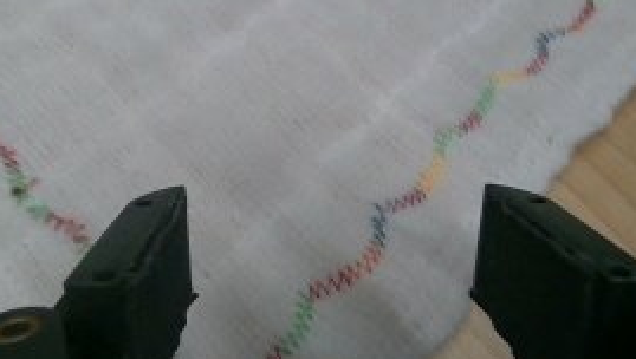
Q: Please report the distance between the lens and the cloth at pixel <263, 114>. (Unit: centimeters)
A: 15.3 centimeters.
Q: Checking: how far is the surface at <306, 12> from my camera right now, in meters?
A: 0.175 meters.
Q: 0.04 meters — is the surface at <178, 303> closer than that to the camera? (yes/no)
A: No.
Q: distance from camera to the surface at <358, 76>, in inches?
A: 6.5 inches.
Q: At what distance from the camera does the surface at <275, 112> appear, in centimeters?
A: 15.4 centimeters.
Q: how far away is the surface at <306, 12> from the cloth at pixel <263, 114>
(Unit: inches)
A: 1.8 inches.
